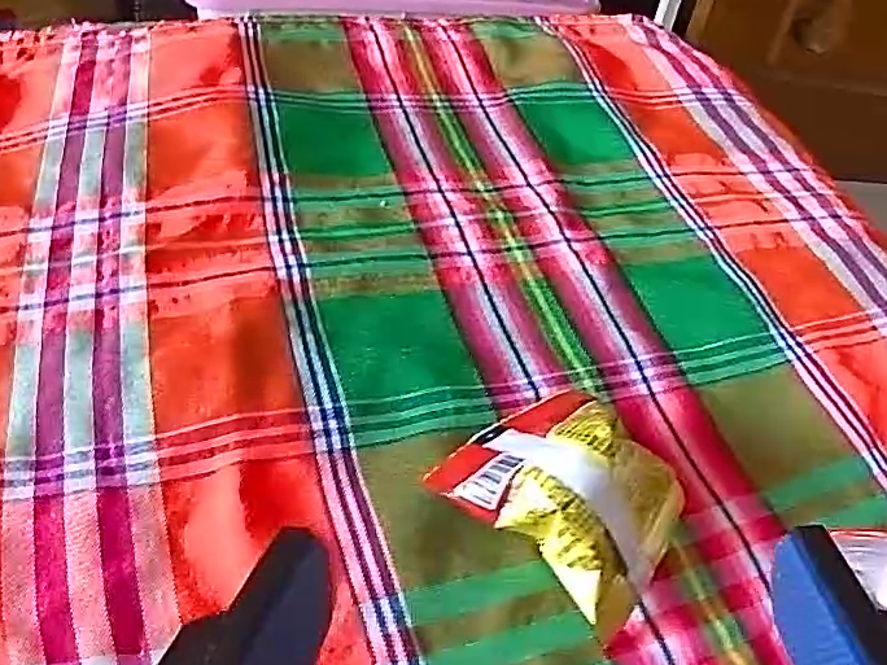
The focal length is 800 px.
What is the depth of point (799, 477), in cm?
23.5
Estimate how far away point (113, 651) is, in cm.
14.6
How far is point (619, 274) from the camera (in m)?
0.28
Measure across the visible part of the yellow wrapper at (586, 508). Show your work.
Real size ≈ 5.5 cm
Edge pixels: (495, 426), (654, 569)
Apparent size = √((654 - 495)² + (569 - 426)²) = 214 px
